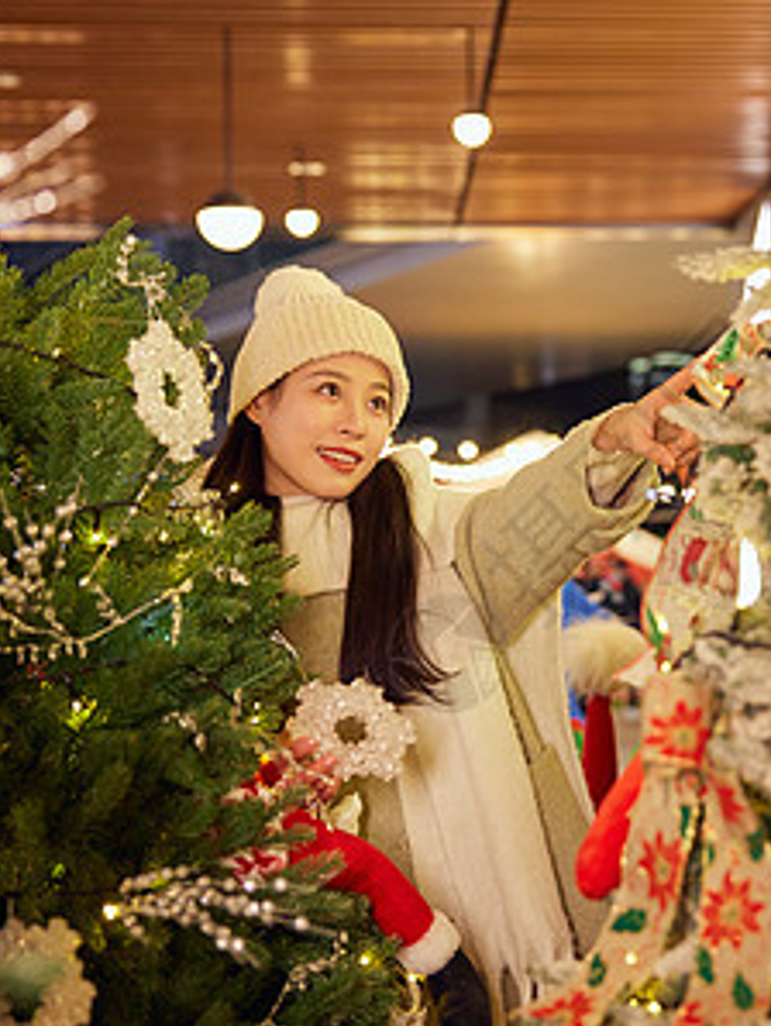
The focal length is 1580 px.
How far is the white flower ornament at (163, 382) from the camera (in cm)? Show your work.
Opposite edges: (148, 321), (193, 458)
Real size ≈ 17.7 cm
Size in the image = √((193 - 148)² + (458 - 321)²) = 144 px
Distance from the camera = focal length · real size / size in the image = 1580 · 17.7 / 144 = 194.2 cm
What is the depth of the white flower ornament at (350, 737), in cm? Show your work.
Opposite edges: (285, 730), (413, 730)
Real size ≈ 17.9 cm
Size in the image = 413 - 285 = 128 px
Distance from the camera = focal length · real size / size in the image = 1580 · 17.9 / 128 = 221.0 cm
